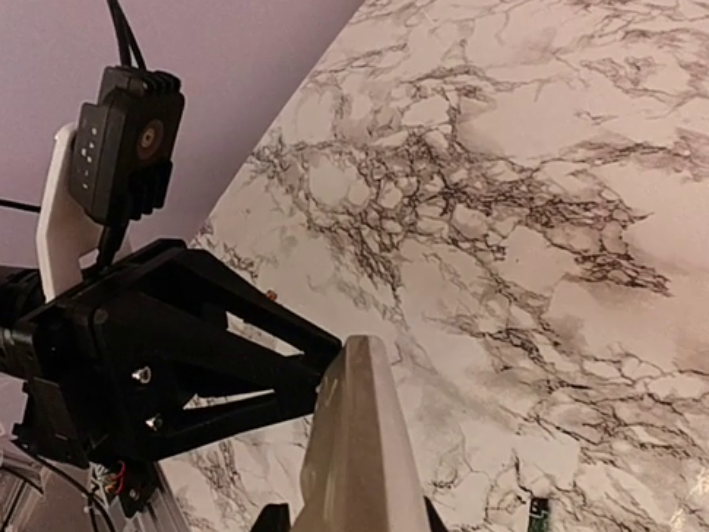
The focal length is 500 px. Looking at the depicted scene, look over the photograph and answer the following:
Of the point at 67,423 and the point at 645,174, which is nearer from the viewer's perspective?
the point at 67,423

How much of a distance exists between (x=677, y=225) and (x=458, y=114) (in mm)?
230

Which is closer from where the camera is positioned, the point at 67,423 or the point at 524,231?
the point at 67,423

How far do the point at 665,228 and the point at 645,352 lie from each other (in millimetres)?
81

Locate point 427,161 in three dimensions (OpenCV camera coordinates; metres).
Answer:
(0.065, -0.093, 0.440)

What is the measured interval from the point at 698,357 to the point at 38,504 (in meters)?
0.895

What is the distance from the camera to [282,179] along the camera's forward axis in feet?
1.904

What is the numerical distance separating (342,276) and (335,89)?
0.276m

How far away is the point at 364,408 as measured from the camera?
99mm

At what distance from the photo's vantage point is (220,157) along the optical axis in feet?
2.311

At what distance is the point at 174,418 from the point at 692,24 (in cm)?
44.9

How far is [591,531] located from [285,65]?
0.708 metres

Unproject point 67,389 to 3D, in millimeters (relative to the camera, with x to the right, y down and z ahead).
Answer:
(-102, 44, 156)

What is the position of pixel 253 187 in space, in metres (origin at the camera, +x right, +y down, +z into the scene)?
(-0.126, -0.098, 0.616)

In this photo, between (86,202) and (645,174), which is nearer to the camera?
(86,202)

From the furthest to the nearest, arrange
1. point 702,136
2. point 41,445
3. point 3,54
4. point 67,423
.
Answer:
1. point 3,54
2. point 41,445
3. point 702,136
4. point 67,423

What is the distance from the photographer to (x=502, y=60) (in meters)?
0.437

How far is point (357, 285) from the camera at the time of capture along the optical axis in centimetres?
42.6

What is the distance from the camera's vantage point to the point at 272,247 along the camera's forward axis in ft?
1.741

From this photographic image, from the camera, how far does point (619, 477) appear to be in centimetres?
23.4

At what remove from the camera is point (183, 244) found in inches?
9.02

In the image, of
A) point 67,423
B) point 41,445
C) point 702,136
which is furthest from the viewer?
point 41,445

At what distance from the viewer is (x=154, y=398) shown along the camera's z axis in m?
0.169
